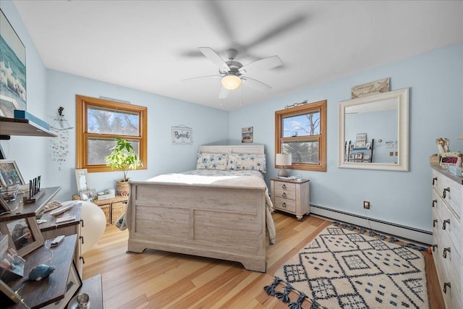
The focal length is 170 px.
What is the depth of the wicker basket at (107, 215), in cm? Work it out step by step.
Opposite edges: (101, 204), (109, 224)
Real size ≈ 33.8 cm
Size in pixels = sqrt((109 - 101)^2 + (224 - 204)^2) = 22 px
Distance = focal length * real size / size in pixels = 170 * 33.8 / 22 = 261.2 cm
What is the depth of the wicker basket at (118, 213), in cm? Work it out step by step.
Opposite edges: (114, 202), (114, 224)
Real size ≈ 35.0 cm
Size in pixels = 224 - 202 = 22 px
Distance = focal length * real size / size in pixels = 170 * 35.0 / 22 = 270.5 cm
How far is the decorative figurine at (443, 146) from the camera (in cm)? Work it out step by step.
Opposite edges: (441, 137), (441, 153)
Real size ≈ 16.8 cm
Size in pixels = 153 - 137 = 16 px
Distance = focal length * real size / size in pixels = 170 * 16.8 / 16 = 178.5 cm
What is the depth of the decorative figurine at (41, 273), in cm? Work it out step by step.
Opposite edges: (28, 278), (54, 267)
Real size ≈ 11.6 cm
Size in pixels = sqrt((54 - 28)^2 + (278 - 267)^2) = 28 px
Distance = focal length * real size / size in pixels = 170 * 11.6 / 28 = 70.4 cm
